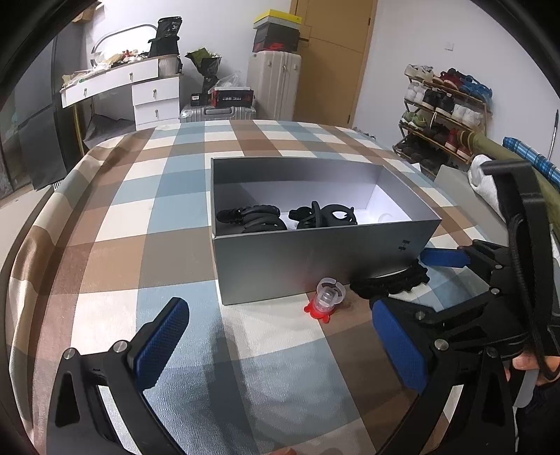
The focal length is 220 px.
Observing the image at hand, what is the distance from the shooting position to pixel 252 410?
9.2 cm

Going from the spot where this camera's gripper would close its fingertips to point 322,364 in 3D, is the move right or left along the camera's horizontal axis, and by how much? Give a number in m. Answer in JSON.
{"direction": "right", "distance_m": 0.027}

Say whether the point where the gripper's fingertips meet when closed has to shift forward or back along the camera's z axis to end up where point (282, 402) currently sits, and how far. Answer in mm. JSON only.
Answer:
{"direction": "back", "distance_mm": 33}

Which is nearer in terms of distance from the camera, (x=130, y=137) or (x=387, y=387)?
(x=387, y=387)

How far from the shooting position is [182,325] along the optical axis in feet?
0.320

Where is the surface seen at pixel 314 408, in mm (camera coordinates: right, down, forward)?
(20, 98, 96)

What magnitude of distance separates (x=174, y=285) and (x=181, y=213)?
8.8 cm

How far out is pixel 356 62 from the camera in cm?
153.9

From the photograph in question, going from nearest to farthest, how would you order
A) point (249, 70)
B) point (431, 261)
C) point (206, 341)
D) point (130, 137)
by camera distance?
point (206, 341), point (431, 261), point (130, 137), point (249, 70)

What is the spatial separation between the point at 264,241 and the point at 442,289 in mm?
194

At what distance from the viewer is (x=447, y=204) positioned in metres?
0.328

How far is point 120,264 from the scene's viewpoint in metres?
0.147

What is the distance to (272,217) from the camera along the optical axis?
0.142m

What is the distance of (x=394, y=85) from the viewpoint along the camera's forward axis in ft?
4.533

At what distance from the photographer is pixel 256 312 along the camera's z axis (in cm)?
14.0

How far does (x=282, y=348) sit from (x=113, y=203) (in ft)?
0.808

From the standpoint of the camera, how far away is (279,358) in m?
0.118

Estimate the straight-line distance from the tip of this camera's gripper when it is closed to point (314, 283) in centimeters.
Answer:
3.1

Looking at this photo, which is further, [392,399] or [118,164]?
[118,164]

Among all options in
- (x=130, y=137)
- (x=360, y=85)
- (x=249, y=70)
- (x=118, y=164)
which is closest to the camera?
(x=118, y=164)

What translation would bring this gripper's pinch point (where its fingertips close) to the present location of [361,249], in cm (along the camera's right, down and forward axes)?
(5.4, -2.8, 0.6)

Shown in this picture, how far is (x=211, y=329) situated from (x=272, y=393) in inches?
2.21

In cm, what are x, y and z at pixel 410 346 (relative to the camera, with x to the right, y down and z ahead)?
(5.0, 4.1, 6.4)

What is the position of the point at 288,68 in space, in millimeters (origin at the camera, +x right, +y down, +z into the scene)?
(55, -1148, 1119)

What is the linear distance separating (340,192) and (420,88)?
4.938 feet

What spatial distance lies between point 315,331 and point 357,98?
247.6 cm

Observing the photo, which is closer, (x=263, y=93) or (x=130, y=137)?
(x=130, y=137)
